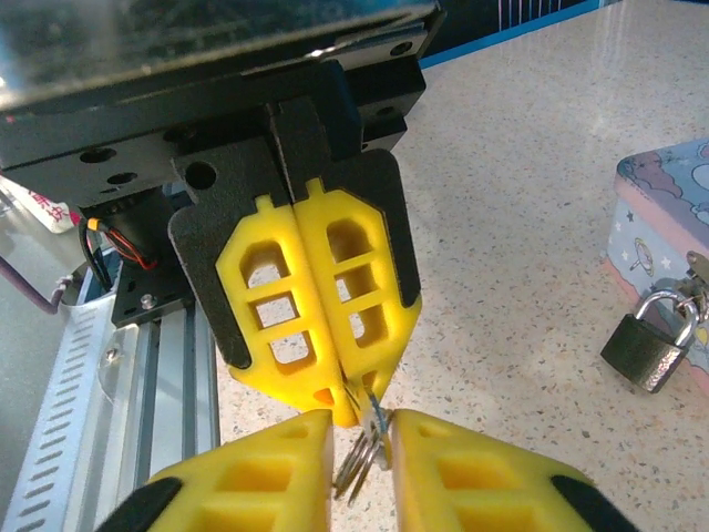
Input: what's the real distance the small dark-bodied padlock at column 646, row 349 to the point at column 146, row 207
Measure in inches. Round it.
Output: 15in
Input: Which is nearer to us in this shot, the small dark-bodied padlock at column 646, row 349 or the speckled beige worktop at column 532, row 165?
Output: Should be the small dark-bodied padlock.
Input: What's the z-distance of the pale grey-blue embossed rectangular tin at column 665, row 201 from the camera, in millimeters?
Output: Roughly 217mm from the viewpoint.
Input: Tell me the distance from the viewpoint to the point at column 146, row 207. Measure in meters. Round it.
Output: 0.38m, roughly.
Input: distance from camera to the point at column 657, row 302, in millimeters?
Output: Roughly 220mm.
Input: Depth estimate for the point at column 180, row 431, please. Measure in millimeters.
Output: The camera is 274mm from the point at column 180, row 431.
